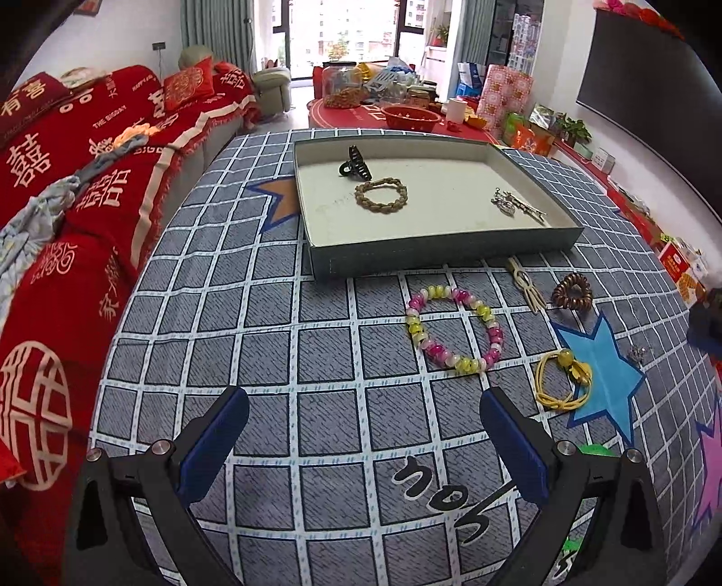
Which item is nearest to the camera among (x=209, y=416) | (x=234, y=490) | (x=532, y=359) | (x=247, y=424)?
(x=209, y=416)

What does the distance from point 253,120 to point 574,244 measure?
236.1 centimetres

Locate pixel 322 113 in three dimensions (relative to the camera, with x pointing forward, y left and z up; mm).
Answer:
(862, 158, 742)

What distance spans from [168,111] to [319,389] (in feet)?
7.129

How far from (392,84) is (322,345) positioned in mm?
1258

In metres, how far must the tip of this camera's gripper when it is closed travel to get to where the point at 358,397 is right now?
0.030

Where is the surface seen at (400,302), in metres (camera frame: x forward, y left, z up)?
(0.196, -0.026, 0.004)

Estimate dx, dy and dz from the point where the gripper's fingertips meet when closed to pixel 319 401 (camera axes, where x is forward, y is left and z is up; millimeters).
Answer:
(22, 25, -19)

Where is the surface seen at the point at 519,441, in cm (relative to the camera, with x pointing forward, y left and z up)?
(7.1, -4.9, -4.2)

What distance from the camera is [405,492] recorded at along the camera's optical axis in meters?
0.124

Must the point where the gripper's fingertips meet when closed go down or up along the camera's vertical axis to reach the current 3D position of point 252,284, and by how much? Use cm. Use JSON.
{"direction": "up", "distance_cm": 5.3}

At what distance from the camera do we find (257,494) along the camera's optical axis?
0.387 feet

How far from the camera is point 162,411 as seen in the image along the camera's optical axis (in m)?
0.138

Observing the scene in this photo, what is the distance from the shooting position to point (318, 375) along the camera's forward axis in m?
0.162

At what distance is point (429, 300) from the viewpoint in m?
0.198

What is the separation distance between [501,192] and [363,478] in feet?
1.139

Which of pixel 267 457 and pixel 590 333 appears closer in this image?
pixel 267 457

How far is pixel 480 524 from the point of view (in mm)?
110

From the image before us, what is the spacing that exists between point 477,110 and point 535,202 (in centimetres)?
251.3

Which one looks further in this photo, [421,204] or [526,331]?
[421,204]

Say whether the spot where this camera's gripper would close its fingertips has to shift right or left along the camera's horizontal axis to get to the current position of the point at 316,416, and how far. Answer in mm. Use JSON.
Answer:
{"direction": "left", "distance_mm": 27}

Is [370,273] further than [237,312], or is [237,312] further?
[370,273]

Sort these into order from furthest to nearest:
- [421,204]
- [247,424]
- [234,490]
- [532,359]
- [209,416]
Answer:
[421,204] → [532,359] → [247,424] → [234,490] → [209,416]

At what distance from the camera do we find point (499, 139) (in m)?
2.082

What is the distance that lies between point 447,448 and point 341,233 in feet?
0.607

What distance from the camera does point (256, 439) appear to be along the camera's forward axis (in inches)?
5.38

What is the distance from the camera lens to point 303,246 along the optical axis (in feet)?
0.743
